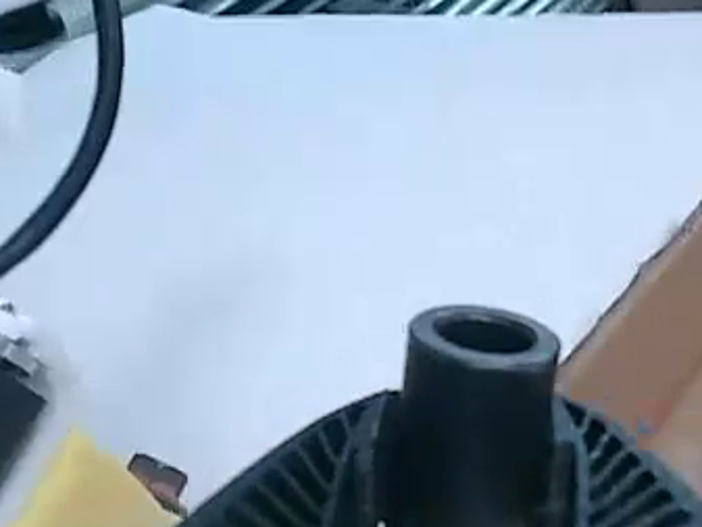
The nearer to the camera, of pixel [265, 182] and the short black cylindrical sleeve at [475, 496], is the short black cylindrical sleeve at [475, 496].
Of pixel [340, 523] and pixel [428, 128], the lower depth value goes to pixel [340, 523].
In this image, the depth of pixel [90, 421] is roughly 32 centimeters.
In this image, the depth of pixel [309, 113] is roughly 46 centimeters.
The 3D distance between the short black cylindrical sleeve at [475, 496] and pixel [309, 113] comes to 36 centimeters.
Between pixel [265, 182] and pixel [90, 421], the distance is 14 centimeters.
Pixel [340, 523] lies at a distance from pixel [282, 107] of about 39 centimeters.
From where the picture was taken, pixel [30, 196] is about 49 centimeters away.
